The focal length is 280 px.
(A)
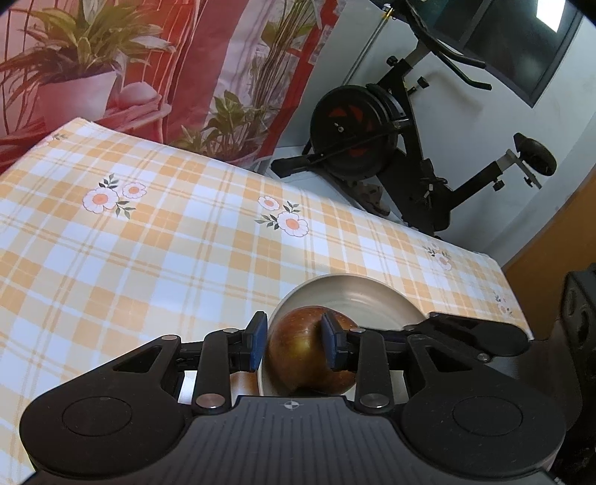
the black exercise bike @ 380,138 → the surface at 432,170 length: 32cm.
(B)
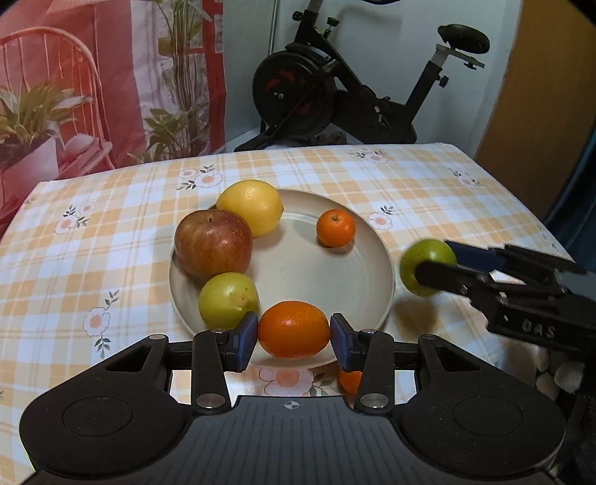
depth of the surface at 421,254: 19cm.
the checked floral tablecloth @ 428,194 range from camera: 37cm.
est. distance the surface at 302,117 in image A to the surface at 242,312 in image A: 141cm.
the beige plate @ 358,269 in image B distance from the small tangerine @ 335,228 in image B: 4cm.
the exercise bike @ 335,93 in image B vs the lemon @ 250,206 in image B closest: The lemon.
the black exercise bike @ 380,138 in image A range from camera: 113cm.
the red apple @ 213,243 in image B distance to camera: 20cm.
